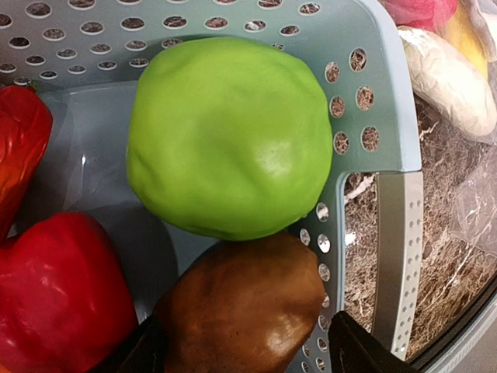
Query: The gripper tips — how far from the pepper seen at [67, 310]? (in inches) Leave out the unit.
Result: 2.5
